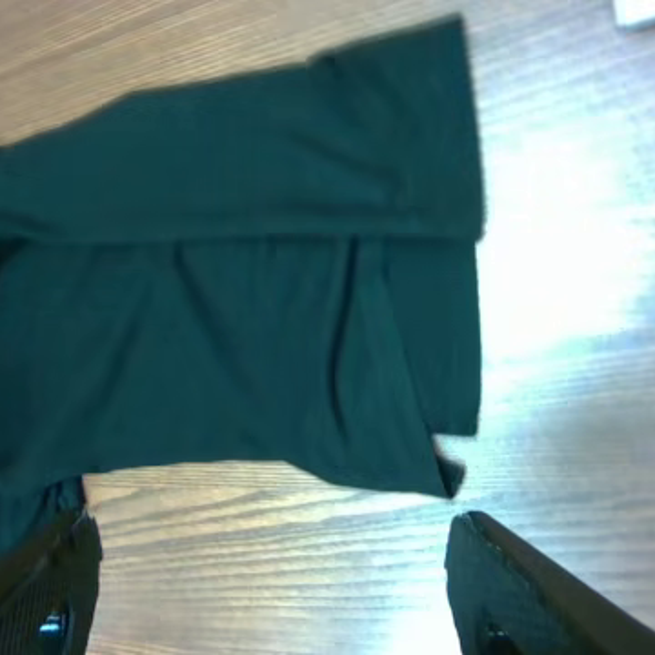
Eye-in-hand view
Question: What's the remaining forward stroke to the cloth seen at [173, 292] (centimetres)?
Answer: Estimated 34.2 cm.

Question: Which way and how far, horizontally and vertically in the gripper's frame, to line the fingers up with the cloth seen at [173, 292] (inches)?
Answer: The gripper should go 3.0 in left and 3.6 in down.

